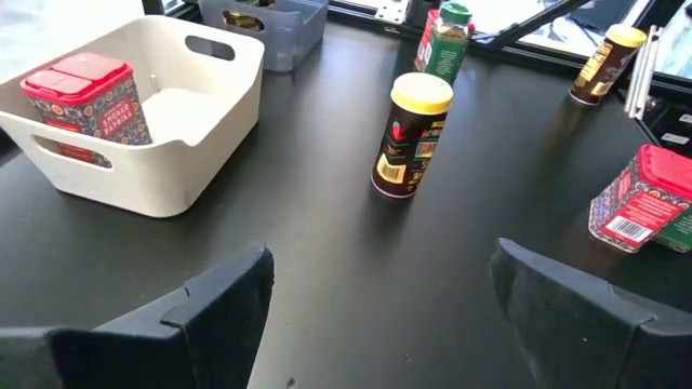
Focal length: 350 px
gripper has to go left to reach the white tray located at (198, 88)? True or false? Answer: True.
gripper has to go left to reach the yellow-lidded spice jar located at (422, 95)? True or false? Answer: False.
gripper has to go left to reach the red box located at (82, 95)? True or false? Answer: True.
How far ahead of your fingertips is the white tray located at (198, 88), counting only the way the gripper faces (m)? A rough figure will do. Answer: 0.33 meters.
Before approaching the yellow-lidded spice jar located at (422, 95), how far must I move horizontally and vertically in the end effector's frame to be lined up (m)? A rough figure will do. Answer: 0.05 meters right and 0.04 meters up.
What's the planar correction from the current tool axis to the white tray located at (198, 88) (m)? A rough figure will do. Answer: 0.19 meters left and 0.04 meters up.
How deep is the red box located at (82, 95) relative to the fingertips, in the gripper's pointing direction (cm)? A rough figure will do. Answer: 17 centimeters.
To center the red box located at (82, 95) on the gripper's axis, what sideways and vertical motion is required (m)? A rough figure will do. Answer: 0.21 meters left and 0.04 meters up.
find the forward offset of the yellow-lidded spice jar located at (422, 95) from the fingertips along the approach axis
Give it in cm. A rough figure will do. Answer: 19 centimeters.
